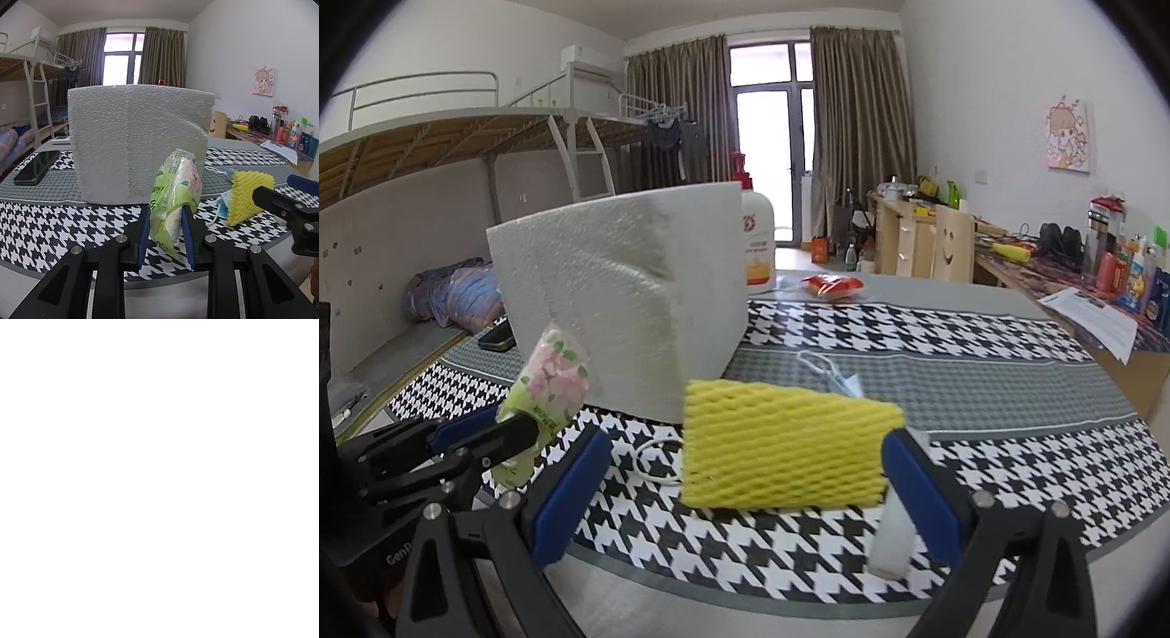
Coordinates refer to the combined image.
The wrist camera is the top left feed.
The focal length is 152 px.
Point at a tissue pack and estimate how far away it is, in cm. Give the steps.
Pixel: (176, 194)
Endpoints: (150, 196), (196, 210)
Size in pixels = √((196 − 150)² + (210 − 196)²) = 48 px
Real size ≈ 4.1 cm
Depth = focal length × real size / size in pixels = 152 × 4.1 / 48 = 13.0 cm
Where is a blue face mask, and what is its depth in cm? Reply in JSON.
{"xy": [223, 209], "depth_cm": 21.8}
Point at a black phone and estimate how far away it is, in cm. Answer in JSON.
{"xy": [38, 167], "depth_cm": 26.5}
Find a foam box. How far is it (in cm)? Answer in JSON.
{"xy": [140, 145], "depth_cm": 17.6}
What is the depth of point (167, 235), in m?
0.11
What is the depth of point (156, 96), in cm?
15.2
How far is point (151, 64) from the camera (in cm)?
291.1
